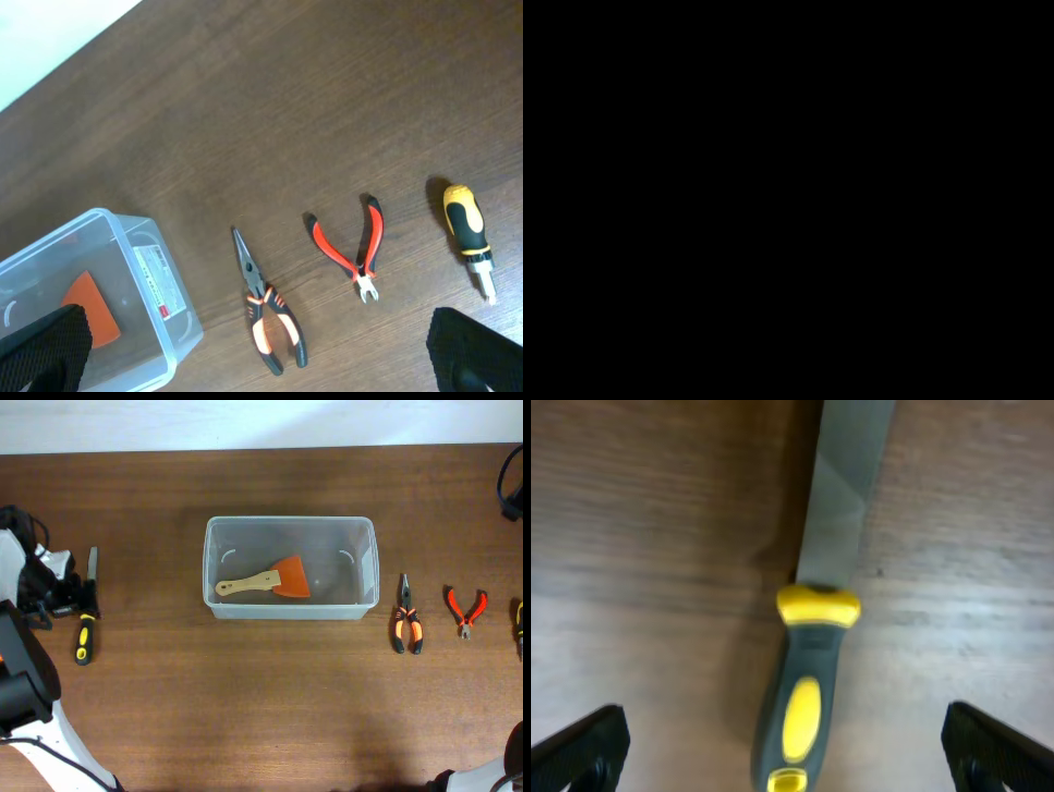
Of pixel 573,520 and pixel 901,666, the more remote from the camera is pixel 901,666.
From the camera, pixel 712,775 is more distant than pixel 870,620 by 4 cm.
The range from the camera to the handle at pixel 803,710 is 12 cm.
Pixel 623,433 is at a depth of 9 cm.
Comparing pixel 879,600 and pixel 618,441, the smaller distance from the camera belongs to pixel 618,441.
The straight-line distance between the handle at pixel 803,710 and pixel 870,620 is 4 cm.
